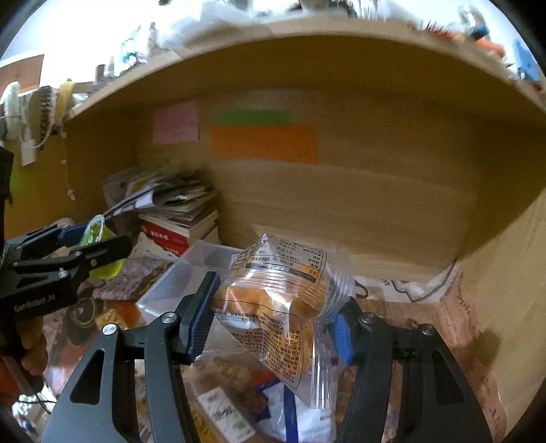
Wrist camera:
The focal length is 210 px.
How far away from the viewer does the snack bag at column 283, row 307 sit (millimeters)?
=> About 86 mm.
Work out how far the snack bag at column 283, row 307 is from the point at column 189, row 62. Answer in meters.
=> About 0.198 m.
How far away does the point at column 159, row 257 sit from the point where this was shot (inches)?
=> About 15.7 in.
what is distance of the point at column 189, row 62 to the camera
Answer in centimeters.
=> About 13.3 cm.
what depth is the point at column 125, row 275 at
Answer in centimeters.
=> About 34.6 cm.
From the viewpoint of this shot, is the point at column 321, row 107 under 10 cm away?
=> No.
